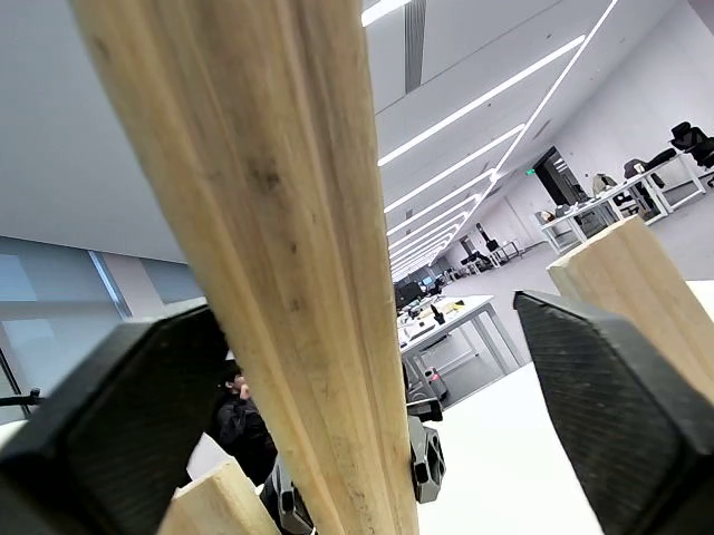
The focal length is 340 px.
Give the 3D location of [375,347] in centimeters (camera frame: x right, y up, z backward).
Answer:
(0.1, -1.5, -8.1)

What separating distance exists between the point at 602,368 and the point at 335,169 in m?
0.059

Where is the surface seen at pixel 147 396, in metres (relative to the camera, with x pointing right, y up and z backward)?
(-0.040, -0.020, -0.061)

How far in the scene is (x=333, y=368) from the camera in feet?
0.251

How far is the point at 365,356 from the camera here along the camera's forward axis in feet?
0.261

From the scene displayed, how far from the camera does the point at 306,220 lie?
6.4 cm

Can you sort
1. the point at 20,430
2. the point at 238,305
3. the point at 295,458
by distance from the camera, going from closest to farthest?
the point at 20,430
the point at 238,305
the point at 295,458

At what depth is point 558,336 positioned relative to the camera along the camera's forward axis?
0.075 m

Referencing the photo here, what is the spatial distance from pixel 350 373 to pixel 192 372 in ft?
0.113

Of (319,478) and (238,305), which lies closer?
(238,305)

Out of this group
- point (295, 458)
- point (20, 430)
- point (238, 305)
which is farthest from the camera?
point (295, 458)

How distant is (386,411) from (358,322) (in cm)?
3.2

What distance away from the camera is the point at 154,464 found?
0.063 m

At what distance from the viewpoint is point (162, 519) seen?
0.066 meters

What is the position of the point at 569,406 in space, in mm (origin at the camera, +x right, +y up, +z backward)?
(42, -26, -72)

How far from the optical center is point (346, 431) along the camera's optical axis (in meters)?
0.089

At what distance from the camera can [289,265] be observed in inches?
2.67

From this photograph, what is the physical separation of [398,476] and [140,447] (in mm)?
79

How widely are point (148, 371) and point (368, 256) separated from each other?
47 millimetres

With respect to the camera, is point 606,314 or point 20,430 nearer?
point 20,430

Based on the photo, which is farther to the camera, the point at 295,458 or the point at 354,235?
the point at 295,458

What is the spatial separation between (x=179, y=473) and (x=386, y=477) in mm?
61

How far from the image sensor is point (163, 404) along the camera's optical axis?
0.065 meters
